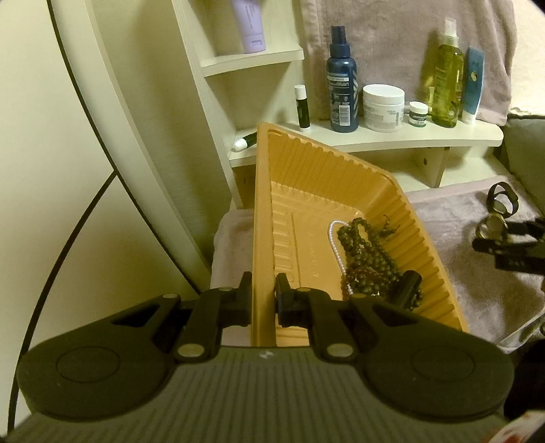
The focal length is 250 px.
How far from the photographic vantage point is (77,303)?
0.863ft

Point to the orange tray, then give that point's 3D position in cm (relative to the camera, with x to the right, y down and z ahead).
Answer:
(306,191), at (4.9, -3.1, 31.3)

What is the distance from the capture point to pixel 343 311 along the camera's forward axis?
0.081 metres

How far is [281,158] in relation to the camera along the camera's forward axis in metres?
0.285

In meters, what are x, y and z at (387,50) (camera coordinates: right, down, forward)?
(0.177, -0.243, 0.282)

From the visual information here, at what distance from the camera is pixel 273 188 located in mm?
290

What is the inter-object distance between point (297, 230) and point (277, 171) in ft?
0.253

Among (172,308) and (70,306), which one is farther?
(70,306)

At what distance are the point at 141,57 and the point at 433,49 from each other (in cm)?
45.5

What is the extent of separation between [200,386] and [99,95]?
16.42 inches

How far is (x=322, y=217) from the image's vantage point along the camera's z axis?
292 mm

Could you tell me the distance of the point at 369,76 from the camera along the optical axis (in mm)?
315

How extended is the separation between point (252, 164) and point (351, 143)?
0.136 m

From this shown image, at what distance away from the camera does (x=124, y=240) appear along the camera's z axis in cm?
39.7

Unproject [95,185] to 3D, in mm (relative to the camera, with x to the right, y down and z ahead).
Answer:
(-273, -48, 335)

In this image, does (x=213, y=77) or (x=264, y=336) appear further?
(x=213, y=77)

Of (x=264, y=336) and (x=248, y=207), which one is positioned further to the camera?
(x=248, y=207)

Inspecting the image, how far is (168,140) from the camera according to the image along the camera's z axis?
41.2cm

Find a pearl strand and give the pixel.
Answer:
(331,239)
